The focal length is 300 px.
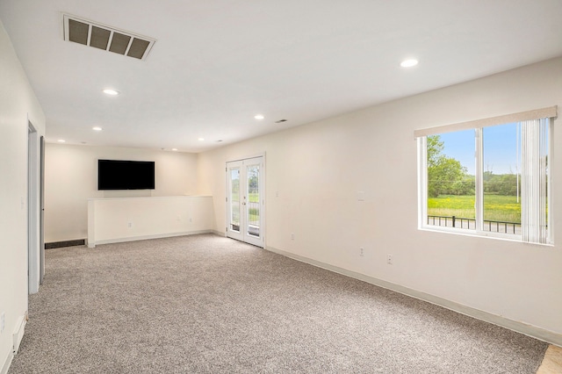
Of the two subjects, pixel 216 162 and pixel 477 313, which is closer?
pixel 477 313

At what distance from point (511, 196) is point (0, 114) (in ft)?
14.4

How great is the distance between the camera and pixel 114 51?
2465 millimetres

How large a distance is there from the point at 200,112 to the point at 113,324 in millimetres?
2943

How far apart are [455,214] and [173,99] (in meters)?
3.72

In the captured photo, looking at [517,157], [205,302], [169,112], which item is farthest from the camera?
[169,112]

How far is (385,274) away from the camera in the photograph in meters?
4.02

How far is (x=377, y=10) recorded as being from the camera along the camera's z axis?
1.92 metres

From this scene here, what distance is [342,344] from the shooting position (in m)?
2.58

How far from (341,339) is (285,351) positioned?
0.53m

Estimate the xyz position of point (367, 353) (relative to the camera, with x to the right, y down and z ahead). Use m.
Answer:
(0.71, 1.36, 2.45)

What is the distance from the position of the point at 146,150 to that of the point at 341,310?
24.3 ft

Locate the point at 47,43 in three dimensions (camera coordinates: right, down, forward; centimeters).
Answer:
(-181, -112, 232)

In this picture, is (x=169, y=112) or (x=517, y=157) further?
(x=169, y=112)

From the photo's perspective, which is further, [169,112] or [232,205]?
[232,205]

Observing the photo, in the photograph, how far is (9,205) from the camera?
7.66 feet

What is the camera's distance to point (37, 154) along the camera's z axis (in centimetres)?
373

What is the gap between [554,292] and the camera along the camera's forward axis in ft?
8.55

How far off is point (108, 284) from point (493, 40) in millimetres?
5186

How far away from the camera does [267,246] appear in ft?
21.2

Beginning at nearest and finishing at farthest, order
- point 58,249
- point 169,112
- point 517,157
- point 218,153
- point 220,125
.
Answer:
point 517,157 → point 169,112 → point 220,125 → point 58,249 → point 218,153

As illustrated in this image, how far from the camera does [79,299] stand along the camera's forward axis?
3.64m

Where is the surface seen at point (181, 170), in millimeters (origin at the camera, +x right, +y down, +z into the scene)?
(-3099, -505, 9281)
